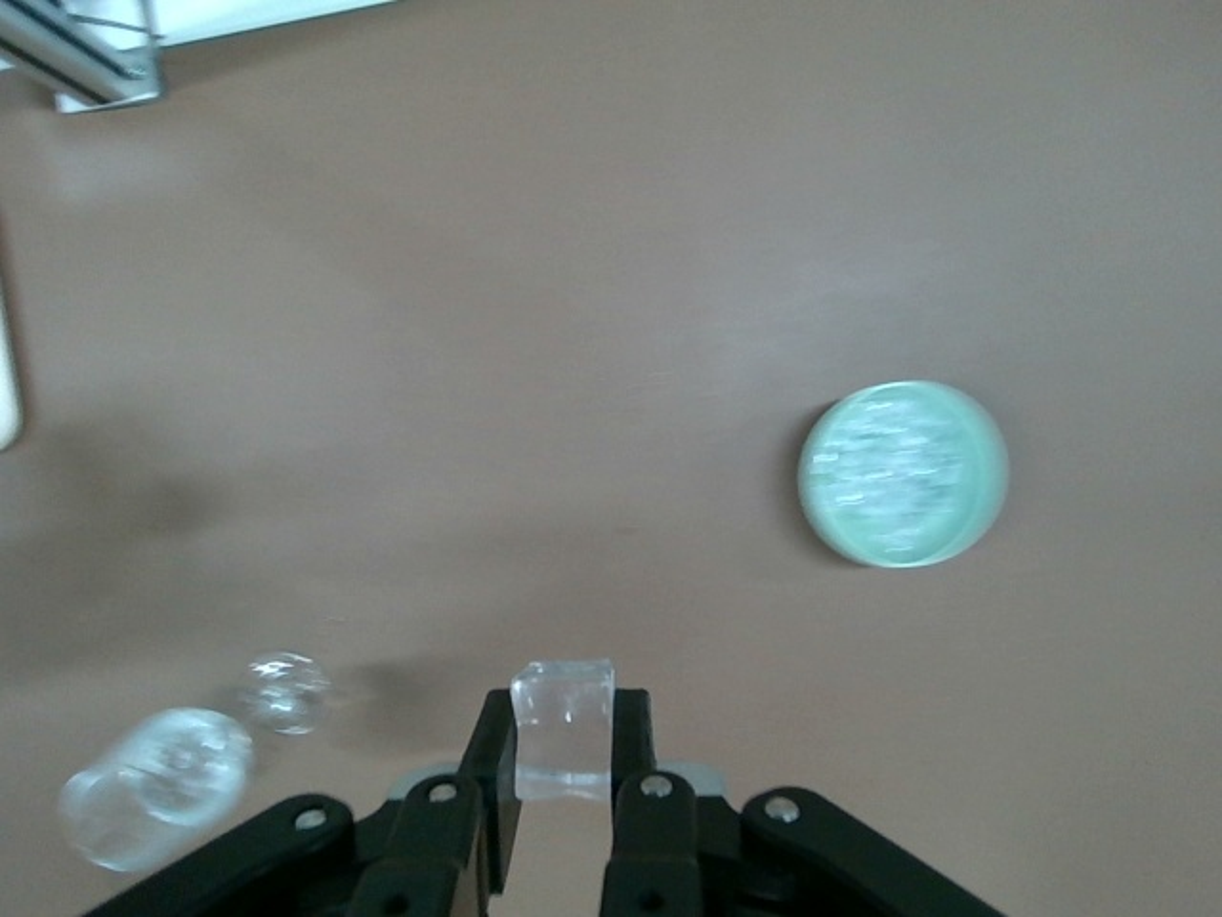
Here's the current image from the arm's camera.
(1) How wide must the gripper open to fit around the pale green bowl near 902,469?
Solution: 14.6 centimetres
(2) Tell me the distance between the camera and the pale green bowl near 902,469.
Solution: 55.3 centimetres
